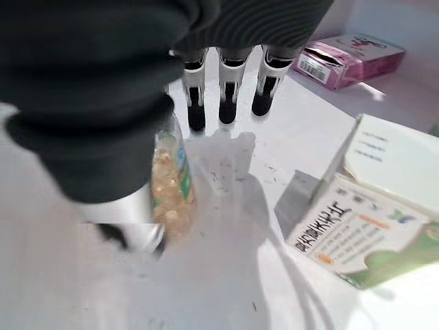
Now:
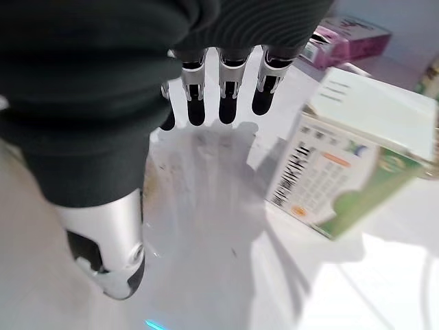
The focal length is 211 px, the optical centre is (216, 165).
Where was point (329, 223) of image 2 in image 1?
[359, 274]
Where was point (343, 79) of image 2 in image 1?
[379, 130]
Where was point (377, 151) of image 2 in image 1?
[426, 222]
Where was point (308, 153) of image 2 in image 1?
[342, 213]
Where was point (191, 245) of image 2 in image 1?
[211, 294]
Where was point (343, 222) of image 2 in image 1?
[375, 277]
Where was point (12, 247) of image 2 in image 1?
[26, 293]
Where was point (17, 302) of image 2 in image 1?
out of view
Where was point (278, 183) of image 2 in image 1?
[303, 231]
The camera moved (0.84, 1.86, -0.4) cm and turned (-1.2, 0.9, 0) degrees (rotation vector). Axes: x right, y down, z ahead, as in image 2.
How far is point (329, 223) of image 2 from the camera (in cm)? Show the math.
Match in image 1: (359, 274)
Lens distortion: small
With the camera's turn undone = (359, 274) rotated by (1.2, -0.9, 0) degrees = (353, 267)
Shift in y = 267 - 223 = 44 px
Pixels from centre = 267 - 165 = 102 px
Depth = (focal length × move down - pixels from centre × move ahead) / shift = (211 × 1.86 - 102 × (-0.4)) / 44 = (392.46 - (-40.8)) / 44 = 433.26 / 44 = 9.8 cm
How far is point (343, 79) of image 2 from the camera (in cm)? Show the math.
Match in image 1: (379, 130)
Lens distortion: small
With the camera's turn undone = (379, 130) rotated by (1.2, -0.9, 0) degrees = (374, 126)
Shift in y = 126 - 79 = 47 px
Pixels from centre = 126 - 165 = -39 px
Depth = (focal length × move down - pixels from centre × move ahead) / shift = (211 × 1.86 - (-39) × (-0.4)) / 47 = (392.46 - 15.6) / 47 = 376.86 / 47 = 8.0 cm
